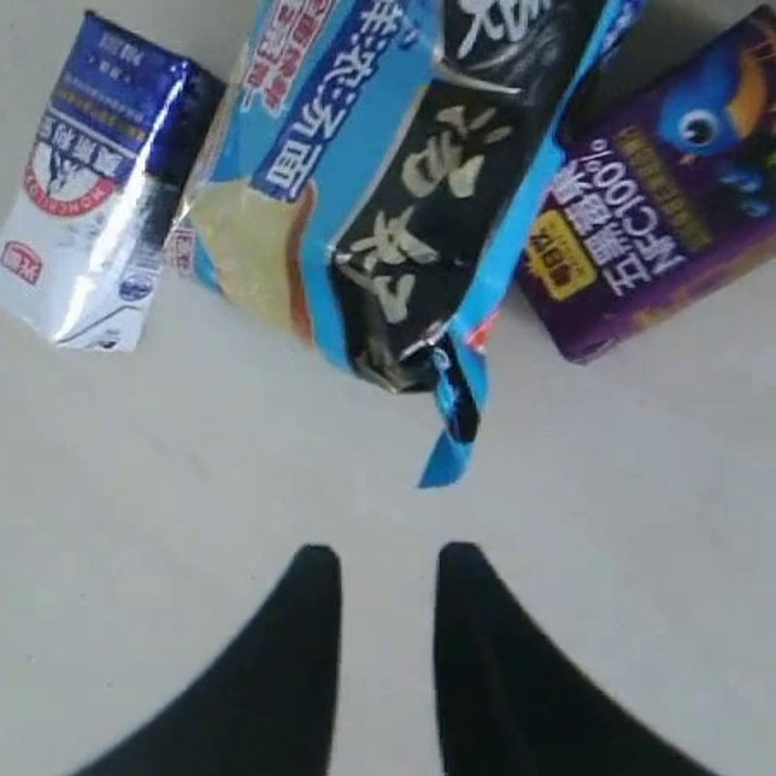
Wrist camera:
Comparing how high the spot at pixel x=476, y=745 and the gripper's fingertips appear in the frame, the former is lower.
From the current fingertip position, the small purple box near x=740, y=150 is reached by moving 8.5 centimeters to the right, 5.1 centimeters up and 10.8 centimeters forward.
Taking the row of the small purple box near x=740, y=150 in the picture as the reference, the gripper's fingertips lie below it.
